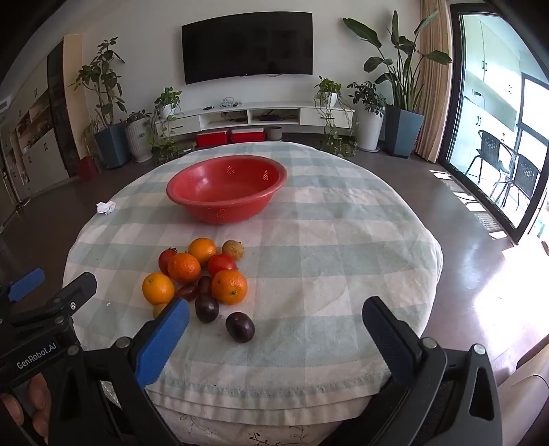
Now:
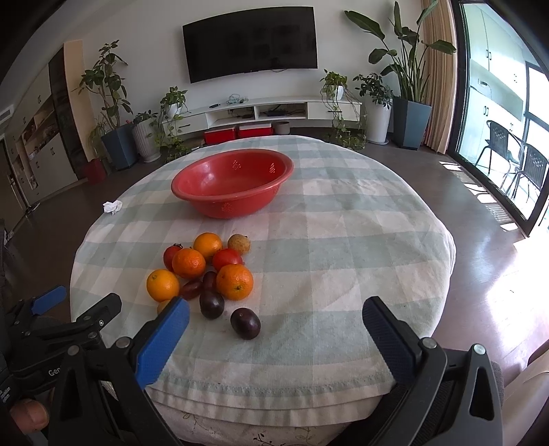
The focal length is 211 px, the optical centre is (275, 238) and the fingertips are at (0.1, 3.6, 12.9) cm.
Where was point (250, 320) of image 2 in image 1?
[245, 324]
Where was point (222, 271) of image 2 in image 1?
[217, 276]
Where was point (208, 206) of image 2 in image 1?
[203, 212]
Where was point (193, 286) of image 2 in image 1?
[188, 290]
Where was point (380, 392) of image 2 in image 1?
[369, 393]
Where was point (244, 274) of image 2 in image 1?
[240, 280]
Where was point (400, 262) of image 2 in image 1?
[388, 270]
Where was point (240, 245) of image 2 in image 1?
[234, 251]
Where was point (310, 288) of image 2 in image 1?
[302, 294]
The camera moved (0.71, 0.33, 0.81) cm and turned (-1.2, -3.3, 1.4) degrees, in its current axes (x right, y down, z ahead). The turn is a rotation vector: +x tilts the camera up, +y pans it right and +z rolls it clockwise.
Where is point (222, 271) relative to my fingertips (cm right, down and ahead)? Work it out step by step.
In image 1: (217, 276)
Lens distortion: small
Without the rotation = (217, 276) rotated by (1.2, 3.3, -1.4) degrees = (231, 272)
Parallax in x = 231 - 222 = 9 px, too small to triangulate
Depth: about 20.2 cm
Right of the camera: about -5.3 cm
Down from the camera: about 3.3 cm
Offset = (right, down, depth) - fingertips = (-5.3, 3.3, 20.2) - (0.1, 3.6, 12.9) = (-5.4, -0.3, 7.3) cm
Between the fingers? no
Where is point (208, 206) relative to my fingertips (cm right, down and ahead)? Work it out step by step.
In image 1: (203, 212)
Lens distortion: small
Without the rotation = (203, 212) rotated by (1.2, 3.3, -1.4) degrees = (215, 210)
Parallax in x = 215 - 208 = 7 px, too small to triangulate
Depth: about 27.3 cm
Right of the camera: about -9.0 cm
Down from the camera: about -4.3 cm
Offset = (right, down, depth) - fingertips = (-9.0, -4.3, 27.3) - (0.1, 3.6, 12.9) = (-9.1, -7.9, 14.4) cm
Between the fingers? no
